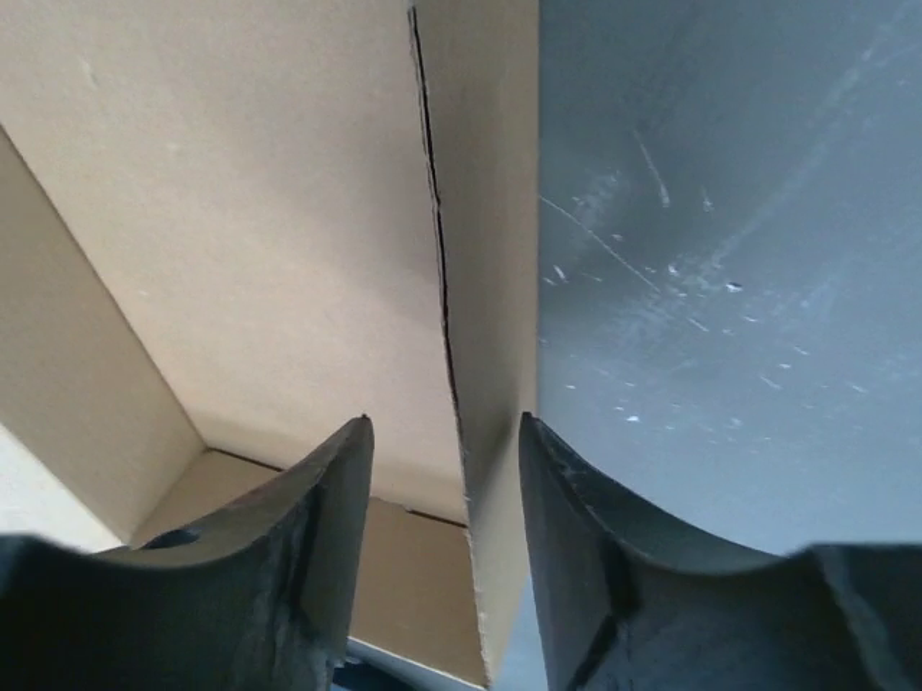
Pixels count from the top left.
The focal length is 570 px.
tcp to the paper box near (216, 216) along the approach axis, how far
Give it in centimetres. Approx. 6.9 cm
Relative to my fingertips, how far to the side is the paper box near (216, 216)? Give it in centimetres. 7.4 cm to the left
